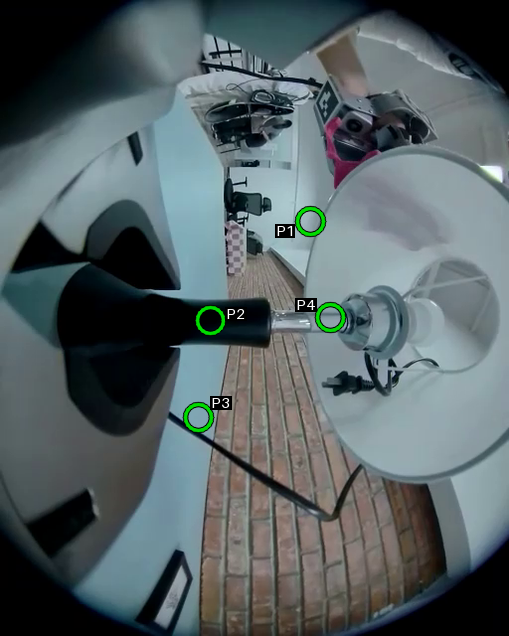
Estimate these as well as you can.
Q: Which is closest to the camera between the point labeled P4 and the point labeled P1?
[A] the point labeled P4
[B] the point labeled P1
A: [A] the point labeled P4
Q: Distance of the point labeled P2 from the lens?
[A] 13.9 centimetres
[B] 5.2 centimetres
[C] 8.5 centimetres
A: [C] 8.5 centimetres
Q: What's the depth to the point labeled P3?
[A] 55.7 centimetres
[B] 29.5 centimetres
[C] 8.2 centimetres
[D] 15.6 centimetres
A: [B] 29.5 centimetres
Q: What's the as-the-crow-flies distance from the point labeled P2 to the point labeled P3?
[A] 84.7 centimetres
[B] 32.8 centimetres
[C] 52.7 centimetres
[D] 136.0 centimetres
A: [B] 32.8 centimetres
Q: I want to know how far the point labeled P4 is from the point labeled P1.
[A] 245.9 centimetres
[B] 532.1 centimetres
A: [B] 532.1 centimetres
